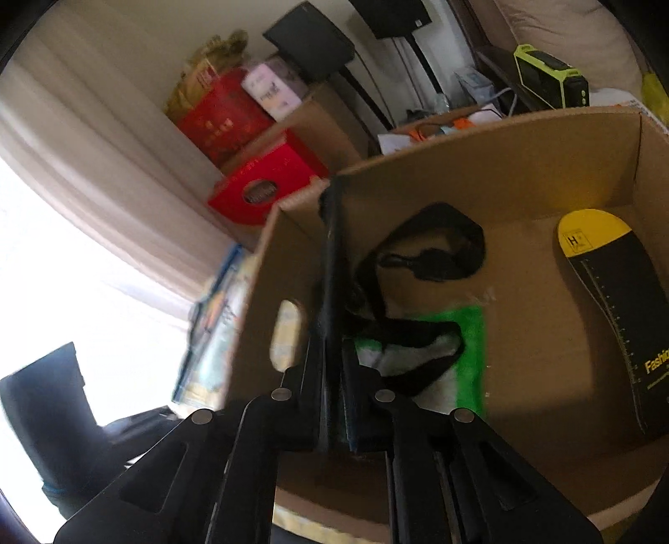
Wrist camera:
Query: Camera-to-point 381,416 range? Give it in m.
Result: 0.074 metres
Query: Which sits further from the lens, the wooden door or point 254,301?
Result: No wooden door in this image
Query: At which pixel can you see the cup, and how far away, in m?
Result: Cup not visible
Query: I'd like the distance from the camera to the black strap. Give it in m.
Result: 0.237 metres
